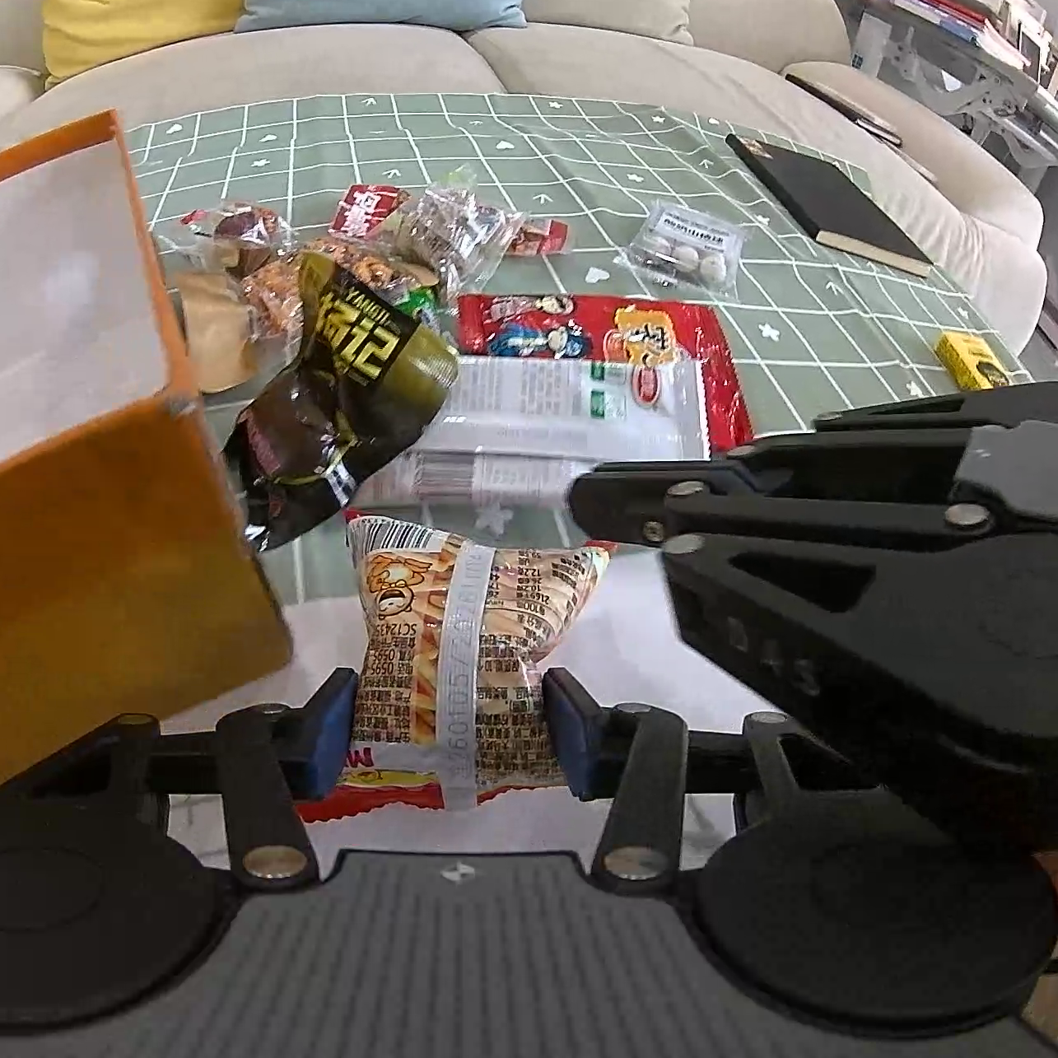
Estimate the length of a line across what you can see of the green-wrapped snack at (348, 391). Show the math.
Real size ≈ 8.9 cm
Endpoints: (287, 541), (385, 301)
Size in the image = √((385 − 287)² + (541 − 301)²) = 259 px
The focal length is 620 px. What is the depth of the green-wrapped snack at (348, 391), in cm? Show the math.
Depth = focal length × real size ÷ size in the image = 620 × 8.9 ÷ 259 = 21.3 cm
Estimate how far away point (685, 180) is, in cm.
41.5
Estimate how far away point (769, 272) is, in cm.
34.6
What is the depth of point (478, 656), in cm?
13.2
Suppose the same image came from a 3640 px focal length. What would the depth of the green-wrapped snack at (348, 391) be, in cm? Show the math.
Depth = focal length × real size ÷ size in the image = 3640 × 8.9 ÷ 259 = 125.1 cm
